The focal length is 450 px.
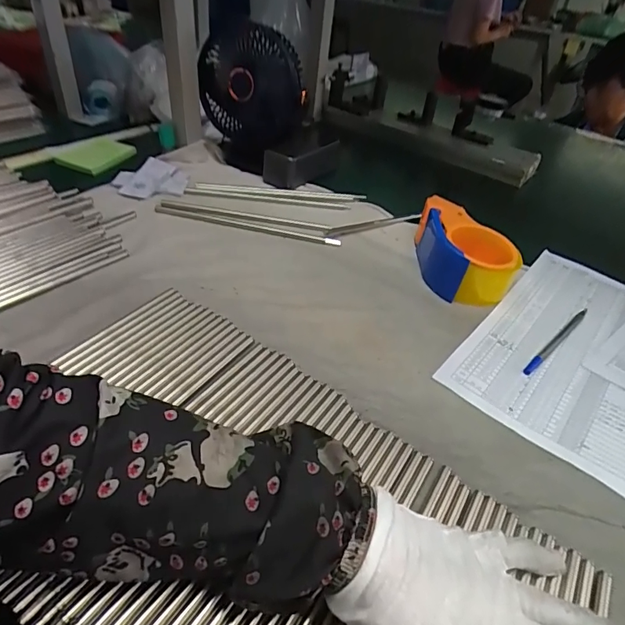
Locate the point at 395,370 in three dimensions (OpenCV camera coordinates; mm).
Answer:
(75, 52, 404)

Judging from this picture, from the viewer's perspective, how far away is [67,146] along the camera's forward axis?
719 mm

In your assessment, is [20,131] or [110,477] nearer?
[110,477]

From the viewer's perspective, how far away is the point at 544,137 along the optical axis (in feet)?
3.508

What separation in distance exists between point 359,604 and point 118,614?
12.7 centimetres

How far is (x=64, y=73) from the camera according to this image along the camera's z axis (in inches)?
32.28

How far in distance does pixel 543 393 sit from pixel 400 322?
14.4cm

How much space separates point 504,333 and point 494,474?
171mm

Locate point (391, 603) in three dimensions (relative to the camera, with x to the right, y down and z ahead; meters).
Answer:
(0.038, 0.140, 0.216)

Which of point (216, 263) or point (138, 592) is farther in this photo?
point (216, 263)

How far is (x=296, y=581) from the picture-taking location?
20.9 cm

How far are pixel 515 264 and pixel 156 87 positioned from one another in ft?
2.274

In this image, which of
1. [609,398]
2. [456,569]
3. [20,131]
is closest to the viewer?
[456,569]

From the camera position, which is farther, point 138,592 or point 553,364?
point 553,364

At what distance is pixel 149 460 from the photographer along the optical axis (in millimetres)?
211

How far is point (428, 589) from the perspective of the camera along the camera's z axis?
0.225 meters

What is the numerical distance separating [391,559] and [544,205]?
0.746 metres

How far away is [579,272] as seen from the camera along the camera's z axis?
1.827 feet

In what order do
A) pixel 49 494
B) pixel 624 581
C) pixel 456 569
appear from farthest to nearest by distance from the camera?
pixel 624 581 > pixel 456 569 > pixel 49 494

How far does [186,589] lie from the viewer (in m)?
0.248

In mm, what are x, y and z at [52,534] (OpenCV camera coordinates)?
(-118, 101, 204)

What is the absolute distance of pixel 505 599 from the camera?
0.236 meters

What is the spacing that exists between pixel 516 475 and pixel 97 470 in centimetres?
28.4
